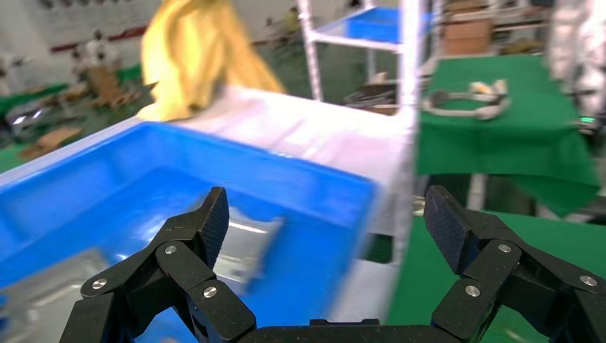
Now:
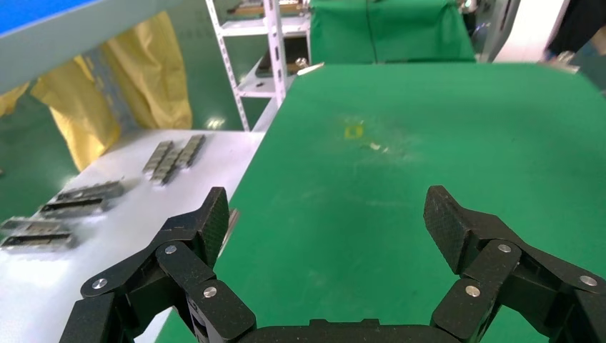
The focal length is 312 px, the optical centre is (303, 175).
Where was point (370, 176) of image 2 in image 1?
out of view
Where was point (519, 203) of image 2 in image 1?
out of view
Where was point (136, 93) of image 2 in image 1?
hidden
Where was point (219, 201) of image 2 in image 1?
on the gripper
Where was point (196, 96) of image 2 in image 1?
hidden
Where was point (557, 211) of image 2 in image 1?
out of view
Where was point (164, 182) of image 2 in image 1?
hidden
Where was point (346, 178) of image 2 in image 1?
out of view
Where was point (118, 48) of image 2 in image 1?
hidden
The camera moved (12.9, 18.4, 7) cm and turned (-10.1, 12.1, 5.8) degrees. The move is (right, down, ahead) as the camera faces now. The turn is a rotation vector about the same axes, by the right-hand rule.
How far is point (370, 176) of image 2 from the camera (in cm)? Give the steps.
In image 1: out of view, so can't triangulate
Depth ≈ 46.3 cm
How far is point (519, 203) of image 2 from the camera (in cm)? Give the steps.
In image 1: out of view, so can't triangulate
Depth ≈ 40.0 cm
